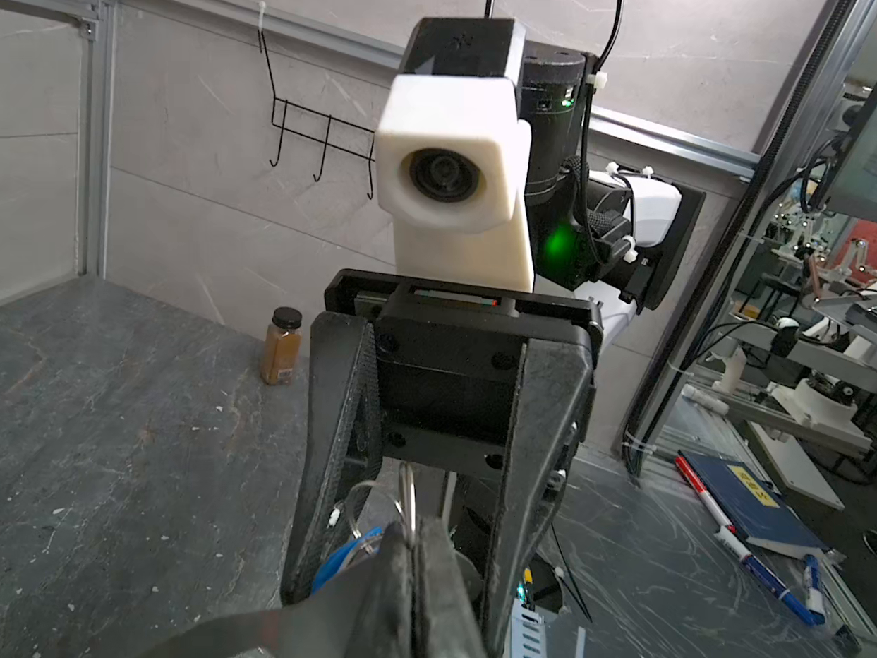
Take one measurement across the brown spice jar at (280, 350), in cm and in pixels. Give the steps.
Real size ≈ 11.5 cm
Edges: (275, 384), (288, 307)
Size in pixels = √((288 − 275)² + (384 − 307)²) = 78 px
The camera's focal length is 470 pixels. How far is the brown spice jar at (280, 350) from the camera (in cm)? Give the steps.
Depth = focal length × real size / size in pixels = 470 × 11.5 / 78 = 69.3 cm
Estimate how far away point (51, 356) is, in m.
0.645
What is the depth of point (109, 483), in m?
0.503
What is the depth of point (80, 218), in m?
0.850
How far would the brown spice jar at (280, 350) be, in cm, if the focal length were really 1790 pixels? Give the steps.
Depth = focal length × real size / size in pixels = 1790 × 11.5 / 78 = 263.9 cm
